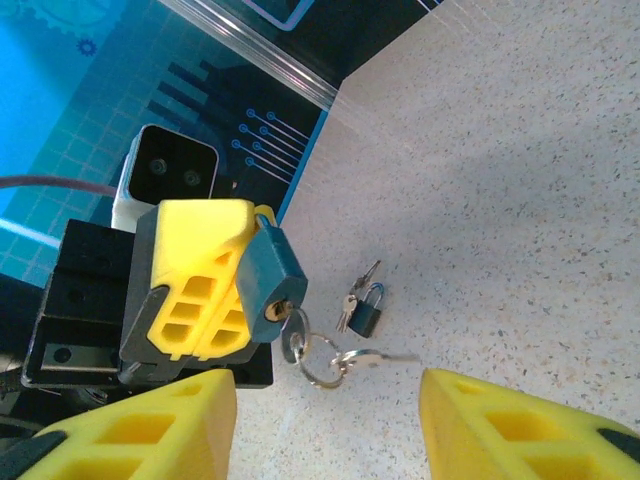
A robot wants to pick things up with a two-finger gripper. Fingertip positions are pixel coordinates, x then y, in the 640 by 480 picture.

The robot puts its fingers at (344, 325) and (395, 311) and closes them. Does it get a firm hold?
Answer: Yes

